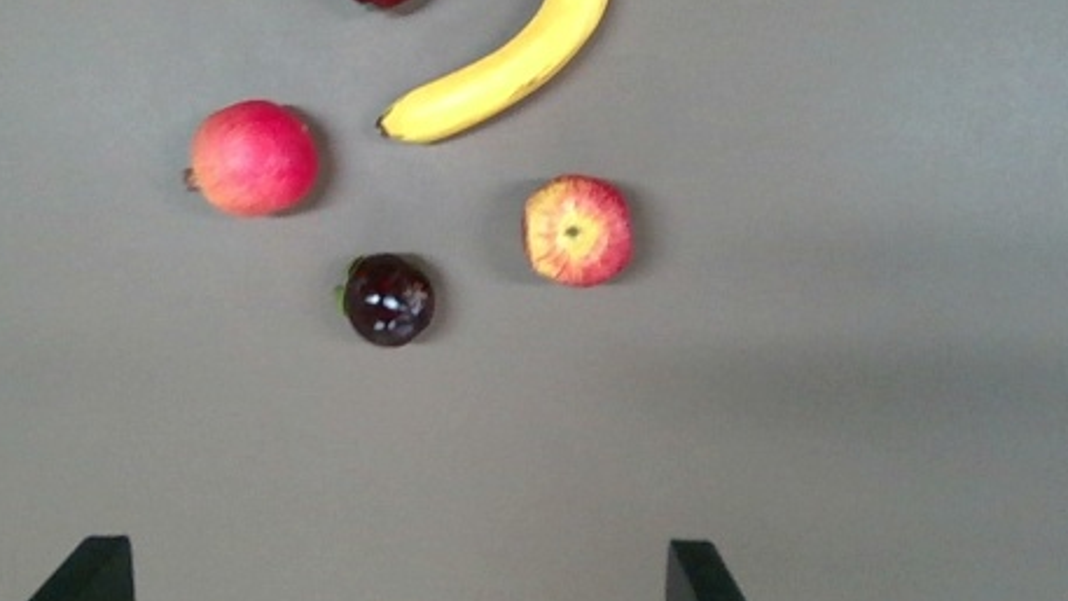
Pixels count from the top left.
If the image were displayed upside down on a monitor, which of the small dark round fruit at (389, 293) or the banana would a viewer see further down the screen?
the banana

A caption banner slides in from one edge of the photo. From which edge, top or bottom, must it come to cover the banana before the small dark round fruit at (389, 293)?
top

